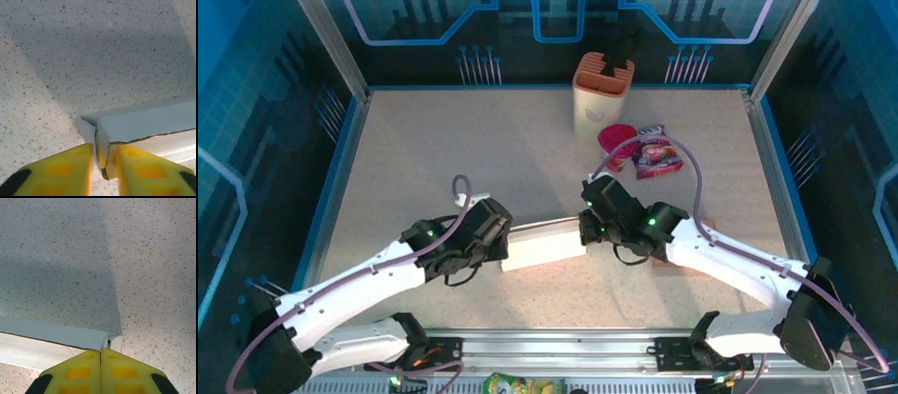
the paper box at pixel 168,117 position wrt fingertips	right by 4.1cm, then up by 0.7cm, then forward by 2.4cm
